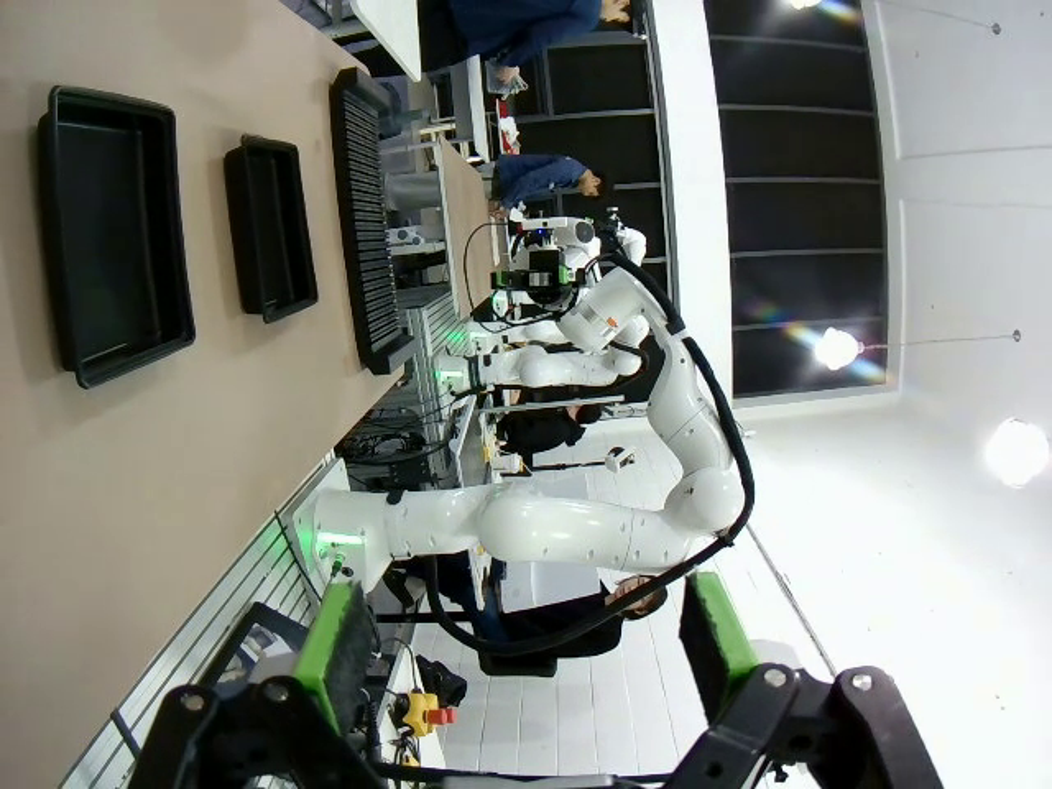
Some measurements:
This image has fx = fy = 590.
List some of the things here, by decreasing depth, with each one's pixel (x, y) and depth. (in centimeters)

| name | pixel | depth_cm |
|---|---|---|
| black ribbed rack | [357, 104] | 83.5 |
| black plastic tray | [232, 651] | 64.0 |
| black plastic tray | [270, 234] | 60.1 |
| black plastic tray | [114, 242] | 34.2 |

